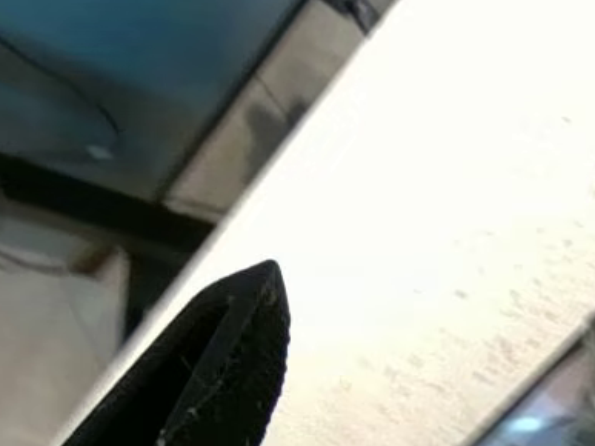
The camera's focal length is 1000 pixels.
1. Please report the distance between the lens and pixel x=63, y=203. Roughly is fine.
1473 mm
2. Which of pixel x=89, y=105 or pixel x=475, y=94 is the shorter distance from the camera?
pixel x=475, y=94
3. Camera-to-pixel x=560, y=217 range? Roughly is fine.
352 mm
4. Distance from camera to pixel x=299, y=89: does it exceed 4000 mm?
no
5. What's the spatial distance between pixel x=589, y=156 and pixel x=405, y=334? Roughly is fine.
99 mm
6. Report the depth value at pixel x=405, y=334. Roughly is fine.
390 mm
